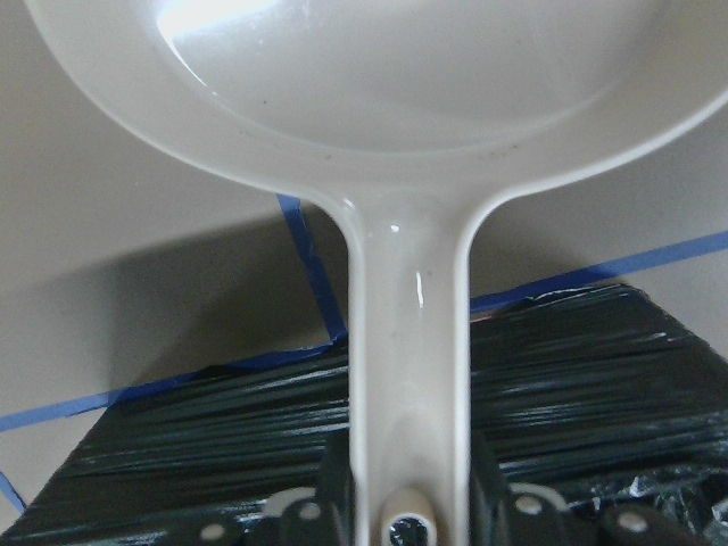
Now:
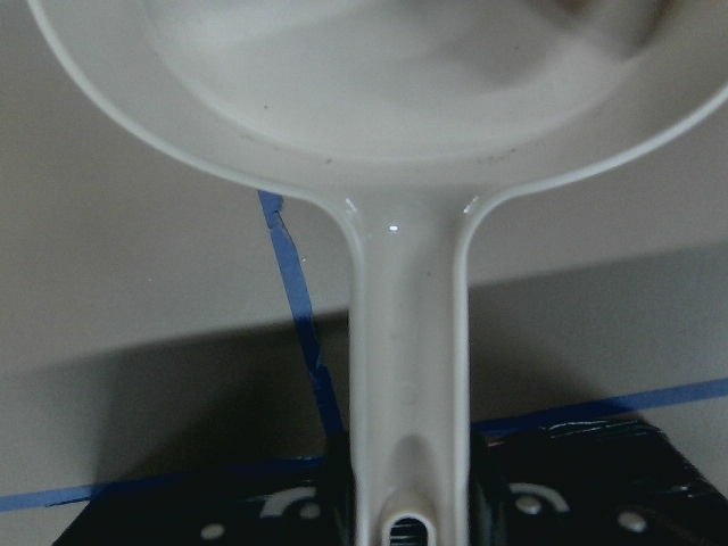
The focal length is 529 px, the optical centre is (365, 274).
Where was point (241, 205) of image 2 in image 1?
hidden
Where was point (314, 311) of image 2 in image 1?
[302, 203]
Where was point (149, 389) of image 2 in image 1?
[151, 293]
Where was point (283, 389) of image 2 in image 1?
[280, 282]
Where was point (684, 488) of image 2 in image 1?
[663, 333]
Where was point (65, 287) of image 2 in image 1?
[55, 197]
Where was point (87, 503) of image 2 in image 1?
[104, 410]
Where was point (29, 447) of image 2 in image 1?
[42, 360]
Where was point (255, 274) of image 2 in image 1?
hidden
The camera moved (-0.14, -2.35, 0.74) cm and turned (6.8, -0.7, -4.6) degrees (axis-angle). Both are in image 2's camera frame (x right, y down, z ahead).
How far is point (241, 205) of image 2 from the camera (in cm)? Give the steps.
Match in image 1: hidden, so can't triangulate
Depth ≈ 22.8 cm
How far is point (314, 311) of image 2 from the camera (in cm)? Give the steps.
Match in image 1: (302, 203)
Lens distortion: small
Without the rotation = (302, 203) rotated by (-6.8, 0.7, 4.6) degrees = (312, 262)
Disparity in y = 262 - 311 = -49 px
Pixels from centre = 262 - 274 = -12 px
Depth = (focal length * move down - pixels from centre * move ahead) / disparity = (529 * (-2.35) - (-12) * 0.74) / (-49) = (-1243.15 - (-8.88)) / (-49) = -1234.27 / (-49) = 25.2 cm
